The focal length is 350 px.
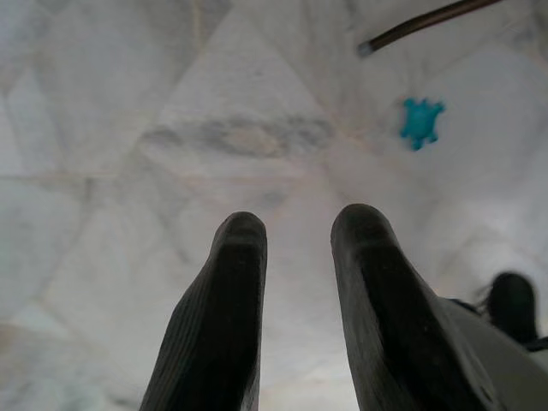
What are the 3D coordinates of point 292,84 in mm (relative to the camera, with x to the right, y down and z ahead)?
(27, -231, 654)

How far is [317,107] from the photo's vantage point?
0.65 meters

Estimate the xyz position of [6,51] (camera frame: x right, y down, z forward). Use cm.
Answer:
(-66.9, -38.3, 85.2)

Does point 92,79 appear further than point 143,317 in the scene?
Yes

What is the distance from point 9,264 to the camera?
2.573ft

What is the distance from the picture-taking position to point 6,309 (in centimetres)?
78.5

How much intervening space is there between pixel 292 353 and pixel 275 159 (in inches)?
14.03

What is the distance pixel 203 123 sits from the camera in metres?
0.68

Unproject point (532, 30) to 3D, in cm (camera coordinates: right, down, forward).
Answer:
(44.2, -30.9, 60.5)

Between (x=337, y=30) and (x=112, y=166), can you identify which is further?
(x=112, y=166)

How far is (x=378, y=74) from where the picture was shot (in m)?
0.63

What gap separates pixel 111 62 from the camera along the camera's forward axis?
793 mm

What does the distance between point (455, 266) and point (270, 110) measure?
43.6 centimetres

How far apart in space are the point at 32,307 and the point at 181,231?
41.1cm

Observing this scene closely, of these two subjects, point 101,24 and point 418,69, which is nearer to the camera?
point 418,69

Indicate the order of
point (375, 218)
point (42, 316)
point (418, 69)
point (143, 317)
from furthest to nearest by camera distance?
point (42, 316), point (143, 317), point (418, 69), point (375, 218)

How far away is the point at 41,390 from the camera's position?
30.10 inches

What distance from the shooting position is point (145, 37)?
0.77 metres

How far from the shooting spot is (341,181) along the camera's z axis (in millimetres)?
633

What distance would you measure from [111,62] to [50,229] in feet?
1.31

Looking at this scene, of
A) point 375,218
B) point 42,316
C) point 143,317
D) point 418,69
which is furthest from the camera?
point 42,316

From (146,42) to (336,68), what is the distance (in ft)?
1.42

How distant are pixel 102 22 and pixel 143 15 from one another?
0.389 ft
